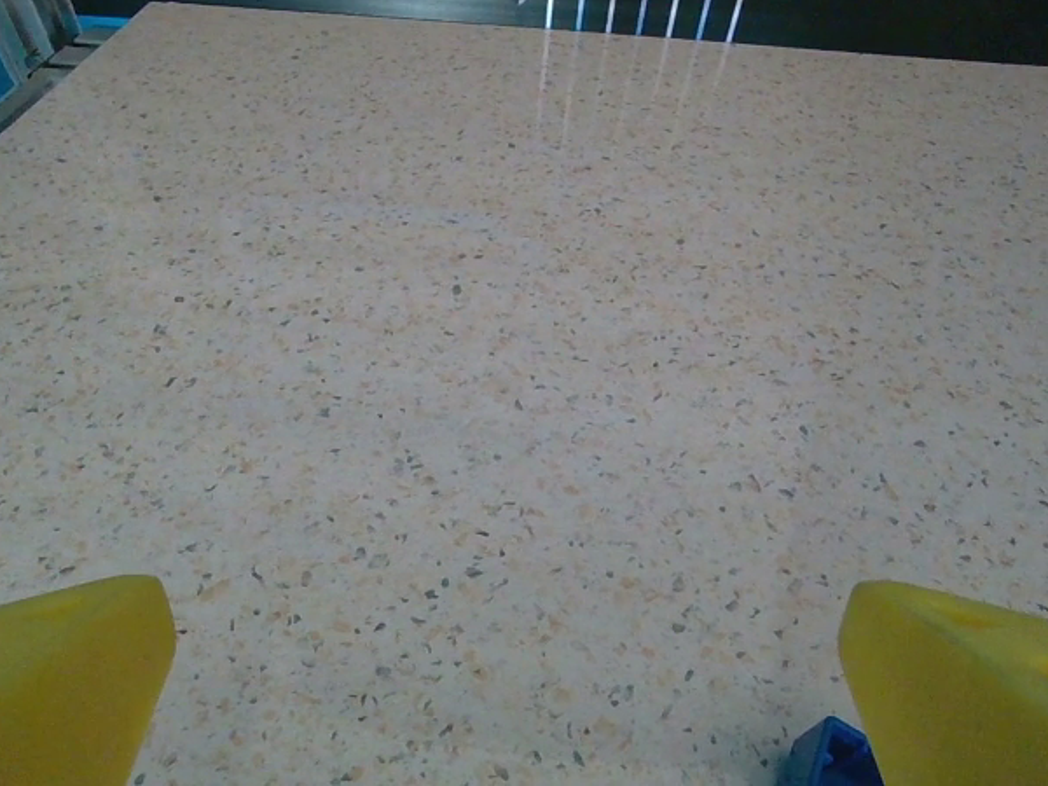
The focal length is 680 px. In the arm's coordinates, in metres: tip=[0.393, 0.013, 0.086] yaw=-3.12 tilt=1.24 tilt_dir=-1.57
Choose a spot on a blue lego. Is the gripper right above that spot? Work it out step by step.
Blue lego: at (837, 757)
Going straight down, the gripper lands at: (483, 764)
Gap right in the picture ≈ 0.070 m
Gap up in the picture ≈ -0.003 m
Picture right, in the arm's axes = (cos(yaw), sin(yaw)) = (cos(-3.12), sin(-3.12)) = (-1.000, -0.022)
Picture up, in the arm's axes = (-sin(yaw), cos(yaw)) = (0.022, -1.000)
Move = gap right · picture right + gap up · picture up = 0.070 · (-1.000, -0.022) + (-0.003) · (0.022, -1.000) = (-0.070, 0.001) m
New position = tip + move = (0.393, 0.013) + (-0.070, 0.001) = (0.323, 0.014) m
Distance to move = √((-0.070)² + 0.001²) = 0.070 m
Lined up (within 0.02 m)? 0.070 ≥ 0.02, so no
